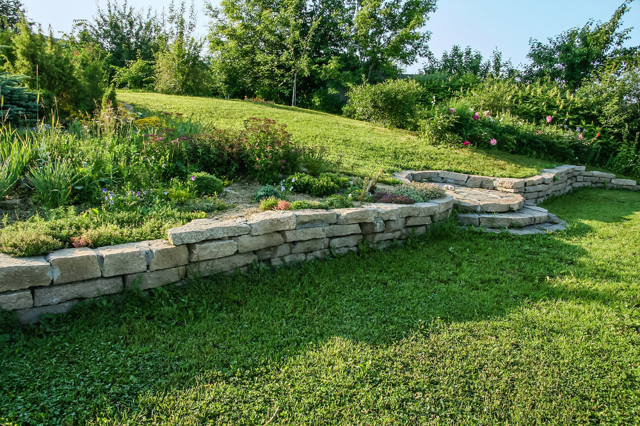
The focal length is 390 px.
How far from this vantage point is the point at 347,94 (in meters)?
13.0

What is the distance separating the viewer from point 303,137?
25.1 ft

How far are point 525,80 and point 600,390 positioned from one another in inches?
703

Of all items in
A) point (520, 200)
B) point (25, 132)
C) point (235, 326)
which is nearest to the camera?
point (235, 326)

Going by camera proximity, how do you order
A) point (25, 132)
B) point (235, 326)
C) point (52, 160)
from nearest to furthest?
point (235, 326) < point (52, 160) < point (25, 132)

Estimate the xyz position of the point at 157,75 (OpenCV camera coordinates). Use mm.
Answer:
(-5910, -5004, 14219)

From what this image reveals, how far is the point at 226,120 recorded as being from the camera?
8.34m

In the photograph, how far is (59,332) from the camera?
254 centimetres

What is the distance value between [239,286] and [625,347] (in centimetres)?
290

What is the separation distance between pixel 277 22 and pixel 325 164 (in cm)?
1177

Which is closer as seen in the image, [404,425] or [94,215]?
[404,425]

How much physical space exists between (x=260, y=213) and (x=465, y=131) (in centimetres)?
645

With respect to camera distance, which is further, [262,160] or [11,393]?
[262,160]

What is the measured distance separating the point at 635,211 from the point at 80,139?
8371 millimetres

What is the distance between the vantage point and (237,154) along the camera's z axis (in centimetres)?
494

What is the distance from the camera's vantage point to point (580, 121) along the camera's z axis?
10562 millimetres

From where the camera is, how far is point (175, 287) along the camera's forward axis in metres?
3.08

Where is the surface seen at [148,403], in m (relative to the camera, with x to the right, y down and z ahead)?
(-0.93, 1.04, 2.13)

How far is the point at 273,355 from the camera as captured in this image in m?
2.54

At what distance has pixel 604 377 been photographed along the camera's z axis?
8.22ft

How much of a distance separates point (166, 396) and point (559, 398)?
2.28 metres

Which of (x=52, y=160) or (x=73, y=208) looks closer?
(x=73, y=208)

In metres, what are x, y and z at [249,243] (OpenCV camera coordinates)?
(-0.61, 0.26, 3.41)
